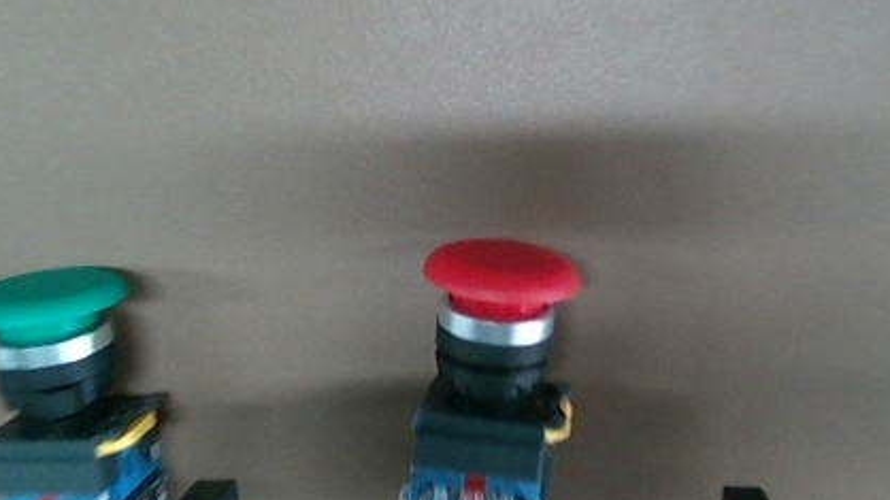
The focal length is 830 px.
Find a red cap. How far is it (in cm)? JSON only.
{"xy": [497, 279], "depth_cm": 19.8}
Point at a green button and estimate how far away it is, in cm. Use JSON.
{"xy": [37, 309], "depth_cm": 20.2}
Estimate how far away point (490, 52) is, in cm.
21.7
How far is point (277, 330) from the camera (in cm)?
23.1
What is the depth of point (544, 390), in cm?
21.9
